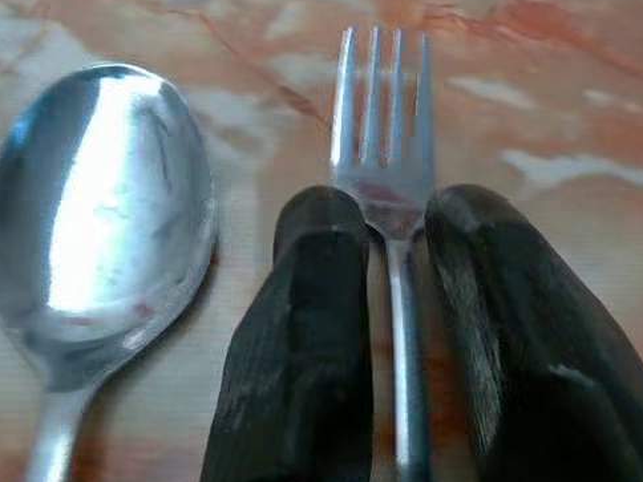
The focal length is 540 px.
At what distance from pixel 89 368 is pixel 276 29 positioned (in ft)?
0.311

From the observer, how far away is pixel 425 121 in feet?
0.410

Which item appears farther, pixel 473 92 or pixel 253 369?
pixel 473 92

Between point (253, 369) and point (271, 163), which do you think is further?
point (271, 163)

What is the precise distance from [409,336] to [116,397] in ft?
0.160

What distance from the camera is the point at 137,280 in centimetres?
9.3

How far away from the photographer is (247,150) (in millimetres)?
108

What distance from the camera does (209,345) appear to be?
84 mm

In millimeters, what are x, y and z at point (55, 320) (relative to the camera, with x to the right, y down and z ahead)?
(-46, 14, 89)

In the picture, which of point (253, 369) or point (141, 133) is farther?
point (141, 133)

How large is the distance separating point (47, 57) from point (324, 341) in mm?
99

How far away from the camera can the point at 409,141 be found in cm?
12.6

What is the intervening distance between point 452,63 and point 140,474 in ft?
0.377

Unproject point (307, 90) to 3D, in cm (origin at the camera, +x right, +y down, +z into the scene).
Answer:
(-0.4, -3.5, 12.1)

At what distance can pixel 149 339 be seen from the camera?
88 mm

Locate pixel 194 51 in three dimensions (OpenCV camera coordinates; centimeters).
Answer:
(-3.2, -4.7, 12.6)

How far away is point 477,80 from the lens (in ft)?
0.433

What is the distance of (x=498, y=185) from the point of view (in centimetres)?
11.2

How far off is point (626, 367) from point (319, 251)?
0.146 feet

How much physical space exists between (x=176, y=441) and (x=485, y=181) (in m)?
0.077

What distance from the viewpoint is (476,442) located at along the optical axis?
71 mm
